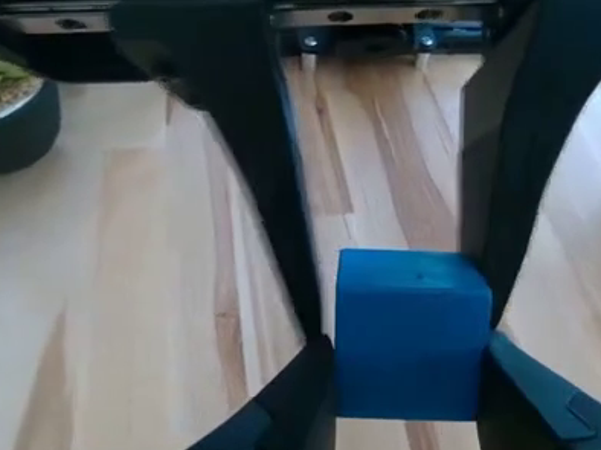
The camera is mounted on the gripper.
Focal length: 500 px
The estimated width of the blue block @ (412, 293) is 0.030 meters.
